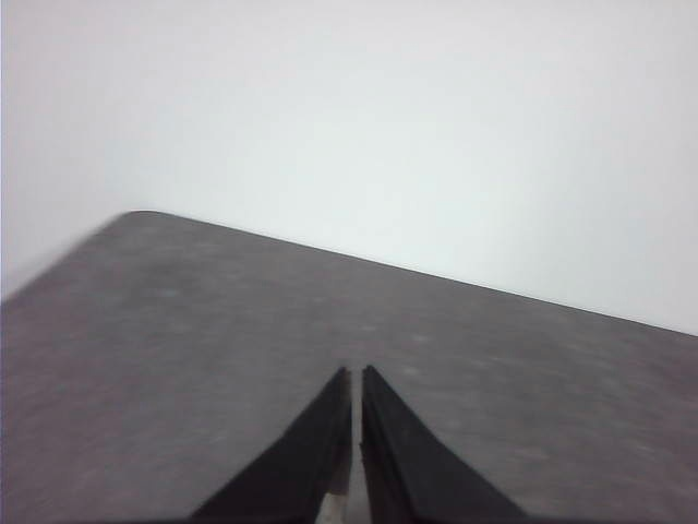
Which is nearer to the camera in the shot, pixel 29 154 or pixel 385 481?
pixel 385 481

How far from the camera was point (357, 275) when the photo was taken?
730 millimetres

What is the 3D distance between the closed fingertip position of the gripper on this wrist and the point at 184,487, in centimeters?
29.5

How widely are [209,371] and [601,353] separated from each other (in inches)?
21.27

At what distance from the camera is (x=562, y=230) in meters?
0.753

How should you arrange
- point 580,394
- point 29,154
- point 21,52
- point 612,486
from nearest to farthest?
point 612,486, point 580,394, point 21,52, point 29,154

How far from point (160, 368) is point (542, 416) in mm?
396

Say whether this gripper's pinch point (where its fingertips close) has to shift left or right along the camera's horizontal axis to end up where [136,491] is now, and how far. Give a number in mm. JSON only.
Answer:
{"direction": "left", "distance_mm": 153}

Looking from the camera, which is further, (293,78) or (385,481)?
(293,78)

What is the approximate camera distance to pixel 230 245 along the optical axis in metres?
0.716

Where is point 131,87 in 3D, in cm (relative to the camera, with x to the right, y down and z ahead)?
(-30.1, -23.3, 66.5)

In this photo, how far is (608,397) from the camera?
1.982 feet

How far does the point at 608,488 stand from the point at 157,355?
441mm

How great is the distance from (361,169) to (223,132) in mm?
199

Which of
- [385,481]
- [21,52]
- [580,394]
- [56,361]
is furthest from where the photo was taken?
[21,52]

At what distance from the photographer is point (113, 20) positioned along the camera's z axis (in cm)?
63.0

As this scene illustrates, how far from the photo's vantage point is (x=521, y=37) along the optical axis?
638 mm

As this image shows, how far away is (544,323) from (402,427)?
2.333 feet

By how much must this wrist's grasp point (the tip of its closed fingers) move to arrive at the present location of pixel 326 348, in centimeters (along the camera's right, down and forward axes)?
(-3.5, 6.6, 42.4)

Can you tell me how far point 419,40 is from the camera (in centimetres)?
64.0

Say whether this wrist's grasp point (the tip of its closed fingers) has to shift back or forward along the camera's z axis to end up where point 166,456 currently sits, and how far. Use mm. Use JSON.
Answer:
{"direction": "forward", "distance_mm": 251}

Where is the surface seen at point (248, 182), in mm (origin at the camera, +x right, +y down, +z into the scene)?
(-159, -116, 720)

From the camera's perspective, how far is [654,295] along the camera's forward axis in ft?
2.637

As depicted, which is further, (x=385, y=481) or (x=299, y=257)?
(x=299, y=257)

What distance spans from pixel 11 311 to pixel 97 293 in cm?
8.1

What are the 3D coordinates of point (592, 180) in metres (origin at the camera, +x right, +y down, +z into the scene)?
(0.340, -0.118, 0.718)

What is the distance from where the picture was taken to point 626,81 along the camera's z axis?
0.661 metres
